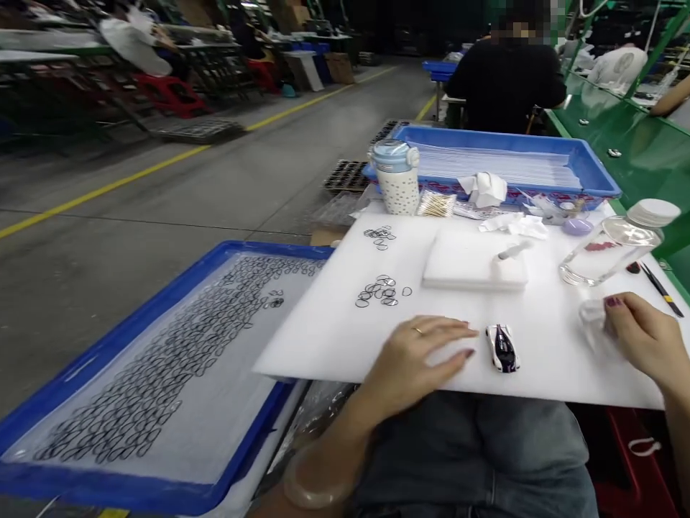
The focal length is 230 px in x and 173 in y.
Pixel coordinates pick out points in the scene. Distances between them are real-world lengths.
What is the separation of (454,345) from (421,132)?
78.3 cm

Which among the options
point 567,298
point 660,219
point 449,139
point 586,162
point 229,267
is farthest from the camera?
point 229,267

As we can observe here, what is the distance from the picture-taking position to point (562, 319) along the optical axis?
0.733 feet

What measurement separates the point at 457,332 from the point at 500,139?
0.745 metres

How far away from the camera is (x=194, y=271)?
0.776 meters

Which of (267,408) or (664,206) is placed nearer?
(664,206)

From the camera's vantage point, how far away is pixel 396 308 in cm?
32.5

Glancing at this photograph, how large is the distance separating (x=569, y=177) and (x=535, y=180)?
105mm

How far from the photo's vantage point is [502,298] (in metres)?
0.279

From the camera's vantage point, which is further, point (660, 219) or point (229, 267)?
point (229, 267)

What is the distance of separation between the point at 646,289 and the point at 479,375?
1.073ft

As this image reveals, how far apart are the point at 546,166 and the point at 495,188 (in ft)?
1.104

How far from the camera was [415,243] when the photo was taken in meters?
0.412

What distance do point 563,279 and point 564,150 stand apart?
0.596 metres

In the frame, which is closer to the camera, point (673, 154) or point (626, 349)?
point (626, 349)

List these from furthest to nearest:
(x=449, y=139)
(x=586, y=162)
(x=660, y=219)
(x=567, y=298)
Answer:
(x=449, y=139) → (x=586, y=162) → (x=567, y=298) → (x=660, y=219)

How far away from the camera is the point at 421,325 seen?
23.4 cm

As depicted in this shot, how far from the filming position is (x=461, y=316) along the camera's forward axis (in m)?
0.280

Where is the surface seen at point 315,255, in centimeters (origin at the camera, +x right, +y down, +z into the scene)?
(-6.7, -1.3, 69.2)

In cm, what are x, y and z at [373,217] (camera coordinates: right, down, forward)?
(5.5, -11.2, 49.4)

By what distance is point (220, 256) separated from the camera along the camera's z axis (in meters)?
0.804

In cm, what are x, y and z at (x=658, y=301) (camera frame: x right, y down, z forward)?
(44.7, 8.9, 18.7)

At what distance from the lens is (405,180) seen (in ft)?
1.349
